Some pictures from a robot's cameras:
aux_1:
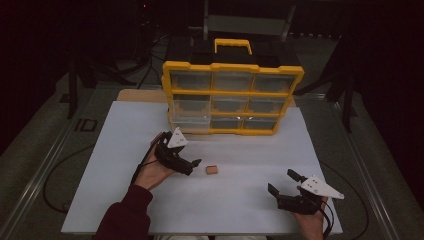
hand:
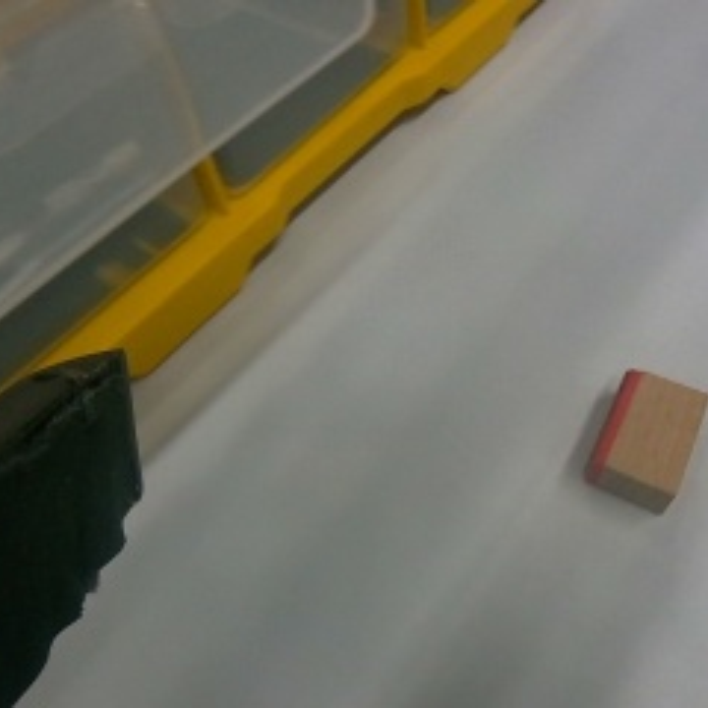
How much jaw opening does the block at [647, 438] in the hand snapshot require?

The block at [647, 438] in the hand snapshot: about 2.4 centimetres.

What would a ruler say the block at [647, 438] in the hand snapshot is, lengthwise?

Somewhere around 3.8 centimetres.

